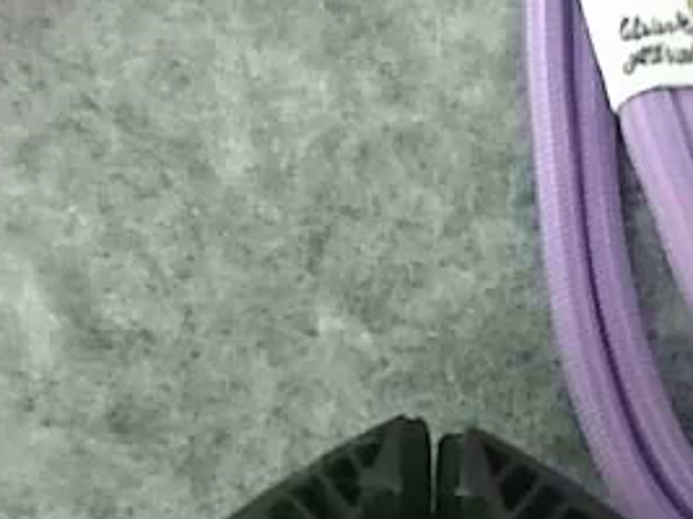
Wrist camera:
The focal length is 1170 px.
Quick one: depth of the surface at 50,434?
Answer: approx. 14.0 centimeters
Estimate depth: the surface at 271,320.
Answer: approx. 13.8 centimeters
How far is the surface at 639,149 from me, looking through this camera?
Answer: approx. 11.8 centimeters
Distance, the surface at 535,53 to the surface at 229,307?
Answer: approx. 4.6 centimeters
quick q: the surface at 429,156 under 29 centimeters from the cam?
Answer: yes
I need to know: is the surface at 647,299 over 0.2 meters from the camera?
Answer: no
